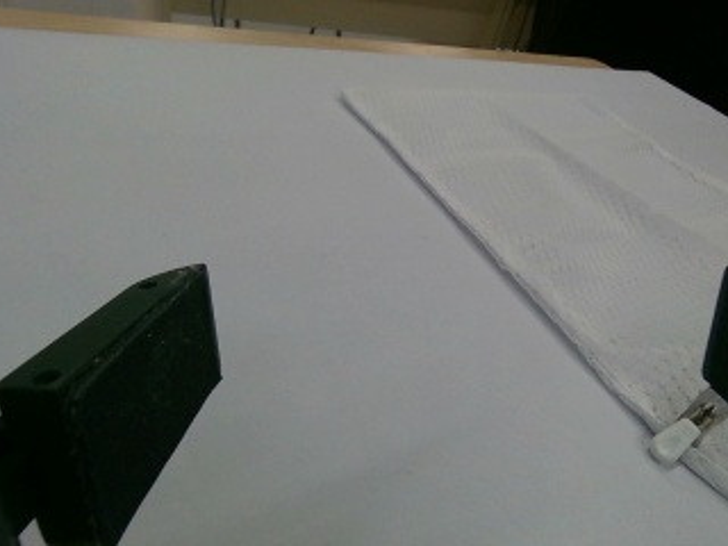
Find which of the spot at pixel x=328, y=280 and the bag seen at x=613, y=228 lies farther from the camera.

bag seen at x=613, y=228

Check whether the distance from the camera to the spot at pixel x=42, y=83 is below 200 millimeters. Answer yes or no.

no

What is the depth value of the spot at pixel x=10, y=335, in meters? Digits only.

0.187

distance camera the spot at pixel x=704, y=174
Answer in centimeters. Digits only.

41.8

